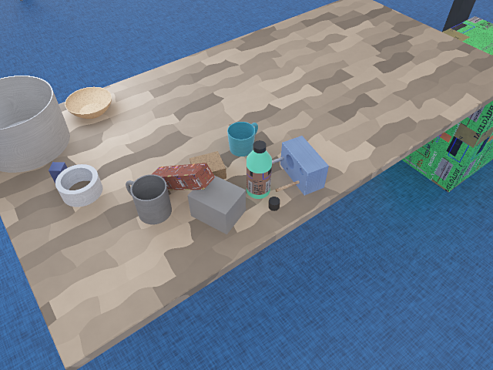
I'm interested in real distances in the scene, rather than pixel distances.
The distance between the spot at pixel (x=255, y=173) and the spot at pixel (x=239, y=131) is 228 mm.
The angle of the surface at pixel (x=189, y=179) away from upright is 0°.
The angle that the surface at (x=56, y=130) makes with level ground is 89°.
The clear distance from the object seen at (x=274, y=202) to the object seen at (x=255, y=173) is 23 mm.
